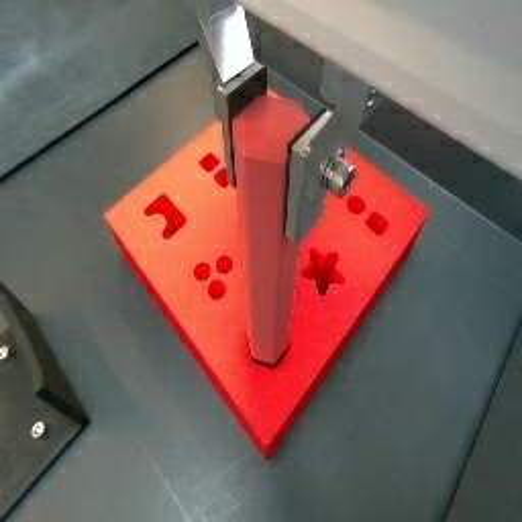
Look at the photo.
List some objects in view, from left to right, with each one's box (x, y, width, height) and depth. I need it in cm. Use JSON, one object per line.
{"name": "black plastic part", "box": [0, 283, 88, 237], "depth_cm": 21.9}
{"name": "red board with holes", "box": [106, 124, 322, 333], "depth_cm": 34.0}
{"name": "black plastic part", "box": [447, 324, 75, 198], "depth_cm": 23.2}

